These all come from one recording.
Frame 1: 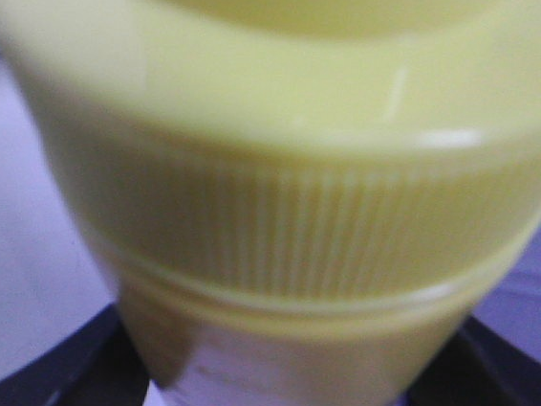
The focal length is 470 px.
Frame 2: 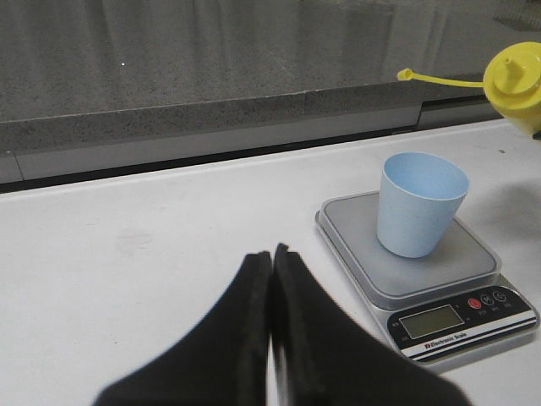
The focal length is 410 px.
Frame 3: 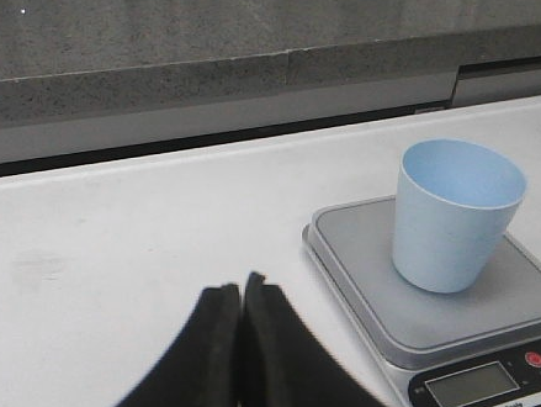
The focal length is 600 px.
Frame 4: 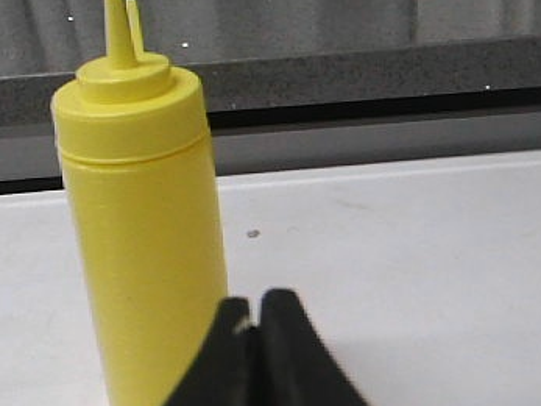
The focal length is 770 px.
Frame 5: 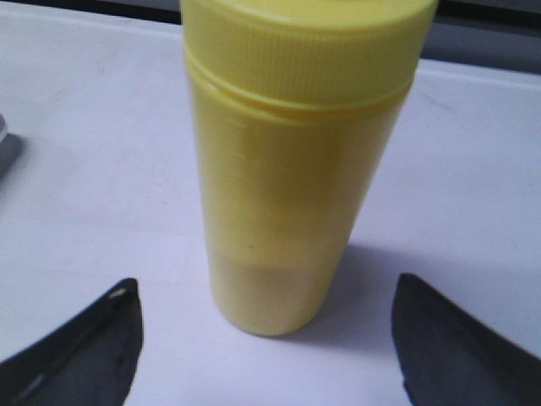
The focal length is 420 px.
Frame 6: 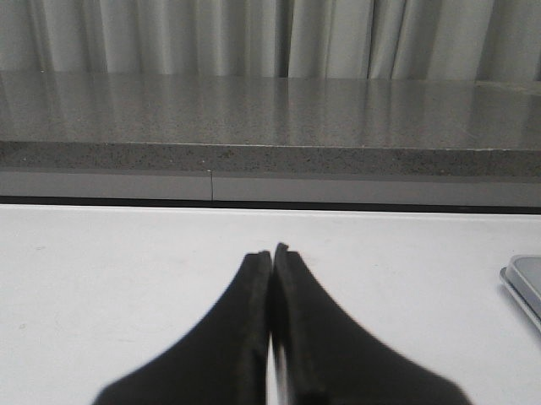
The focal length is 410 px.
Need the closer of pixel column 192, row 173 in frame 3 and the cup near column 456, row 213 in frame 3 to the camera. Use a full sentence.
Comparing how far pixel column 192, row 173 in frame 3 and the cup near column 456, row 213 in frame 3 are from the camera, the nearer is the cup near column 456, row 213 in frame 3.
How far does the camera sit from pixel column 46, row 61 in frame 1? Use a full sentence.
The distance between the lens and pixel column 46, row 61 in frame 1 is 88 mm.
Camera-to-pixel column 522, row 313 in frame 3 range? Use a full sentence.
Pixel column 522, row 313 in frame 3 lies at roughly 410 mm from the camera.
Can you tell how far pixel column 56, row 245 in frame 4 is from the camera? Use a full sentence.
From where the picture was taken, pixel column 56, row 245 in frame 4 is about 525 mm away.
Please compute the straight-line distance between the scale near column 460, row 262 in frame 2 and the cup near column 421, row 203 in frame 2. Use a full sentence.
A string stretched from the scale near column 460, row 262 in frame 2 to the cup near column 421, row 203 in frame 2 would measure 98 mm.
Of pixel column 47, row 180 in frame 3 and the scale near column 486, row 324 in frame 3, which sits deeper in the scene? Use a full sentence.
Of pixel column 47, row 180 in frame 3 and the scale near column 486, row 324 in frame 3, the more distant from the viewpoint is pixel column 47, row 180 in frame 3.
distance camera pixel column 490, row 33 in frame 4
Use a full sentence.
The depth at pixel column 490, row 33 in frame 4 is 566 mm.
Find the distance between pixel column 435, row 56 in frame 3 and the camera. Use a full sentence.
The distance from the camera to pixel column 435, row 56 in frame 3 is 645 mm.
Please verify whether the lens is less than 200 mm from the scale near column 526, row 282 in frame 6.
No
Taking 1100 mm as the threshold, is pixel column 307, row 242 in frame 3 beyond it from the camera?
No
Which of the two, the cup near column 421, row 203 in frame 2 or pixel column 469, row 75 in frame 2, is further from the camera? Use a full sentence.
Of the pair the cup near column 421, row 203 in frame 2 and pixel column 469, row 75 in frame 2, the one farther out is pixel column 469, row 75 in frame 2.
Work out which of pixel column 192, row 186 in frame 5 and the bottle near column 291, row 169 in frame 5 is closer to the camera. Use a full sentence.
Of pixel column 192, row 186 in frame 5 and the bottle near column 291, row 169 in frame 5, the one in front from the camera's view is the bottle near column 291, row 169 in frame 5.
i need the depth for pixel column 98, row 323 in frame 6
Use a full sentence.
Pixel column 98, row 323 in frame 6 sits 377 mm from the camera.
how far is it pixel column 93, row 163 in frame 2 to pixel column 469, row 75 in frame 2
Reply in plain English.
Straight-line distance, pixel column 93, row 163 in frame 2 to pixel column 469, row 75 in frame 2: 577 mm.
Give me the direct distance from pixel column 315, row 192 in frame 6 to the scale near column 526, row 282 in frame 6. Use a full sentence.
The scale near column 526, row 282 in frame 6 lies at a distance from pixel column 315, row 192 in frame 6 of about 283 mm.
